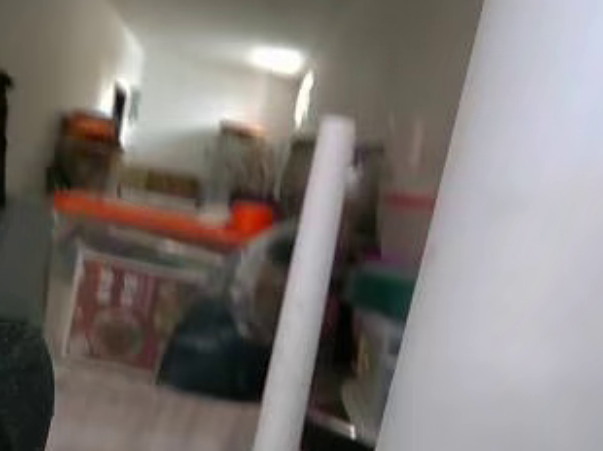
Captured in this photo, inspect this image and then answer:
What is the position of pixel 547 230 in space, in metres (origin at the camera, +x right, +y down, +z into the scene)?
(0.022, 0.000, 0.072)

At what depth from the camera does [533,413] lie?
71 millimetres

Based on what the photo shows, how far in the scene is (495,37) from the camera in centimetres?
8.2

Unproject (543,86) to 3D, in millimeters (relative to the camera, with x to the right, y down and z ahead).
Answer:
(22, -13, 75)

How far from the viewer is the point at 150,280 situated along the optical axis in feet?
4.265

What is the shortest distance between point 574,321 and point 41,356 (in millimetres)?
60

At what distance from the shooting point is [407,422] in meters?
0.079

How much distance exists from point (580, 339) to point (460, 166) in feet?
0.072

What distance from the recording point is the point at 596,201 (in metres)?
0.071

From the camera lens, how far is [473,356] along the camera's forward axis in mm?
74

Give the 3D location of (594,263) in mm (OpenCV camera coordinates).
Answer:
(25, 3, 71)

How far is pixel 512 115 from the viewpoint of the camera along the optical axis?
7.7cm

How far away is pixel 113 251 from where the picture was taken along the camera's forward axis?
1.282m

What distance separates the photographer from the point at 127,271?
4.233 feet
